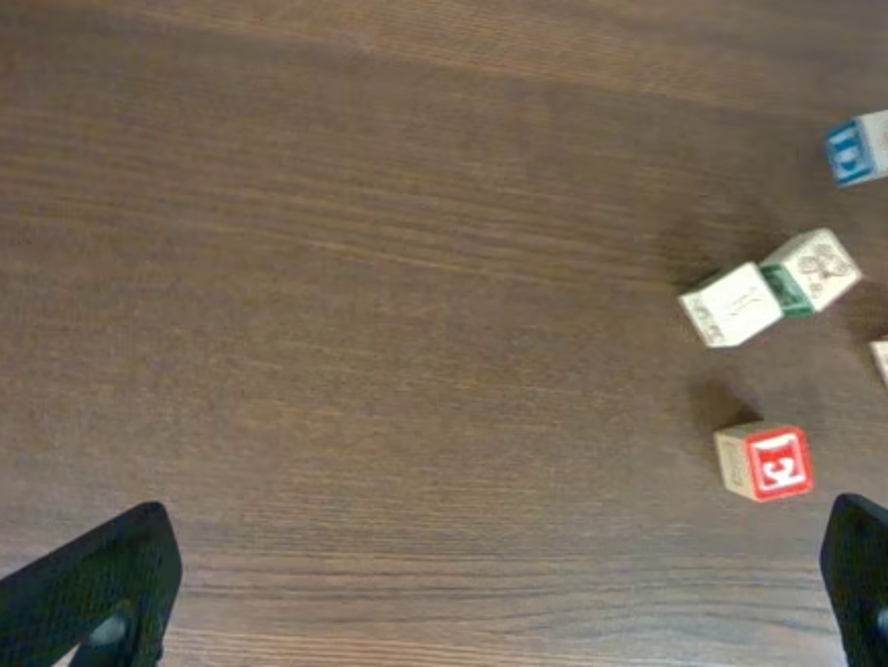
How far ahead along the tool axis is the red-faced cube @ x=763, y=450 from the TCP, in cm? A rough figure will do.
Estimated 17 cm.

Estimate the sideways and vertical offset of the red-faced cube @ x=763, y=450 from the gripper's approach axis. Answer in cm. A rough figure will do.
You'd move 12 cm right and 12 cm down.

